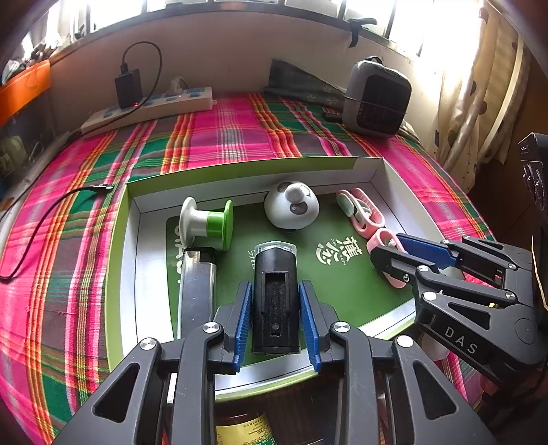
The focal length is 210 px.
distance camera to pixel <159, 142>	22.4 cm
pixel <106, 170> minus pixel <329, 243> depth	2.8 cm
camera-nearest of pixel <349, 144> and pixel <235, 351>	pixel <235, 351>
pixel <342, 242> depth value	16.2 cm
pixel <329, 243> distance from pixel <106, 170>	26.1 cm
